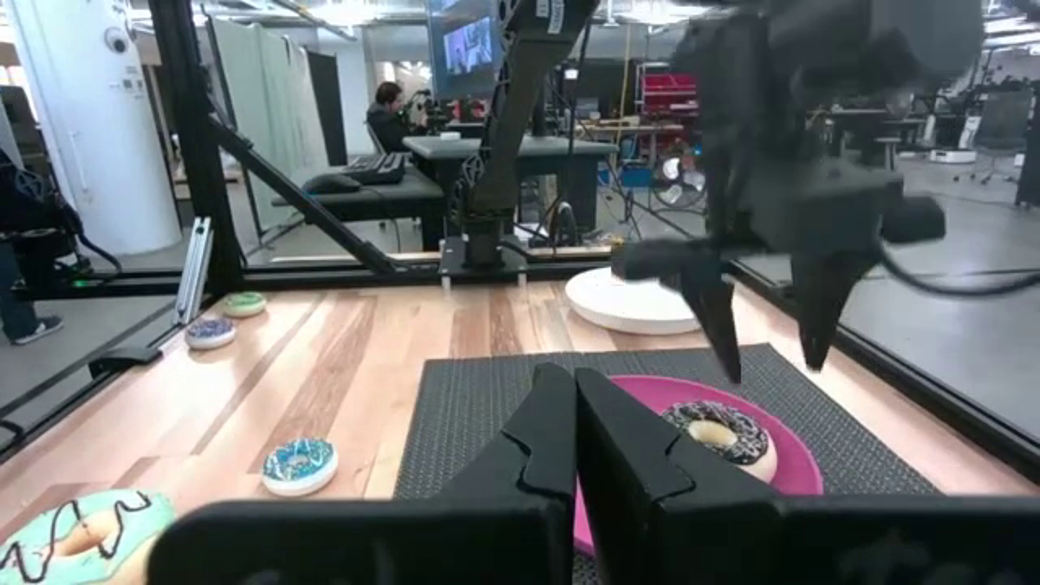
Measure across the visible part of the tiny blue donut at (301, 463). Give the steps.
Physical size: about 4.6 cm
Edges: (264, 468), (335, 468)
Size in pixels = 335 - 264 = 71 px
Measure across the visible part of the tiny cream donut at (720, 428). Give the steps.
Physical size: about 7.3 cm
Edges: (683, 403), (777, 464)
Size in pixels = sqrt((777 - 683)^2 + (464 - 403)^2) = 112 px
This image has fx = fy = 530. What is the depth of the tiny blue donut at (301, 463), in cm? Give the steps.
Distance = focal length * physical size / size in pixels = 530 * 4.6 / 71 = 34.3 cm
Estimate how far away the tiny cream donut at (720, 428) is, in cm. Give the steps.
Distance = focal length * physical size / size in pixels = 530 * 7.3 / 112 = 34.5 cm
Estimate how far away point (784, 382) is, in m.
0.476
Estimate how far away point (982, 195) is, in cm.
373.1
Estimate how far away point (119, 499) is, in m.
0.307
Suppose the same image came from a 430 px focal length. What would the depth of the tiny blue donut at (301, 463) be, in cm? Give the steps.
Distance = focal length * physical size / size in pixels = 430 * 4.6 / 71 = 27.9 cm
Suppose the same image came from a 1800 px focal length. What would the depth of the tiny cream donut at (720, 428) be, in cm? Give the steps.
Distance = focal length * physical size / size in pixels = 1800 * 7.3 / 112 = 117.3 cm
